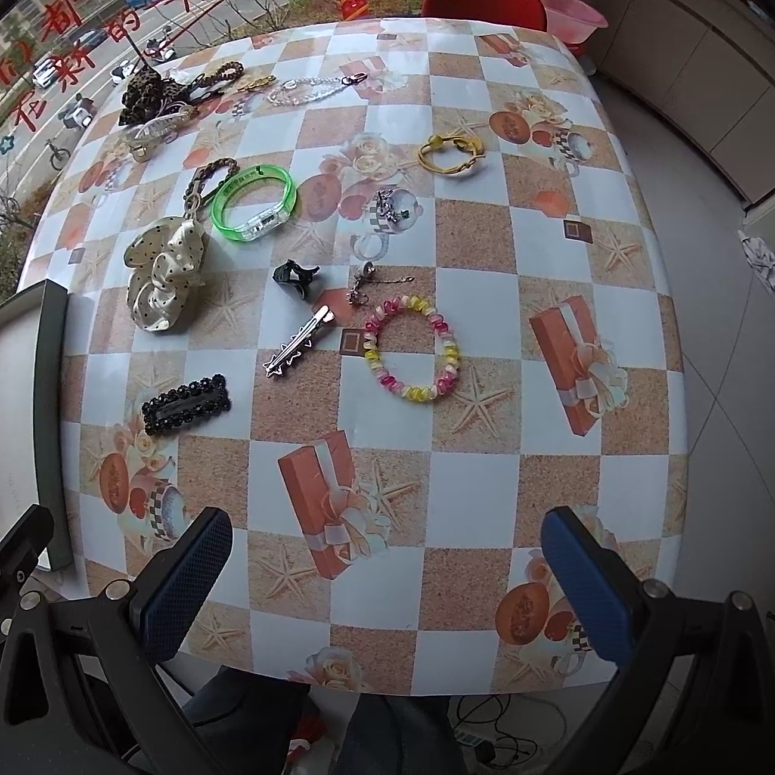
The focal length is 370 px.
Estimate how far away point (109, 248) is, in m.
0.281
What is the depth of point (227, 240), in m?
0.273
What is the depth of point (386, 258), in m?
0.263
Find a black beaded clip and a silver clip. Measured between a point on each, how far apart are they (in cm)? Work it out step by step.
Black beaded clip: at (177, 407), depth ~ 25.5 cm
Silver clip: at (303, 340), depth ~ 25.3 cm
Offset across the image ~ 11.5 cm
Depth offset = 25.5 - 25.3 = 0.2 cm
Total distance = sqrt(offset across the image**2 + depth offset**2) = sqrt(11.5**2 + 0.2**2) = 11.5 cm
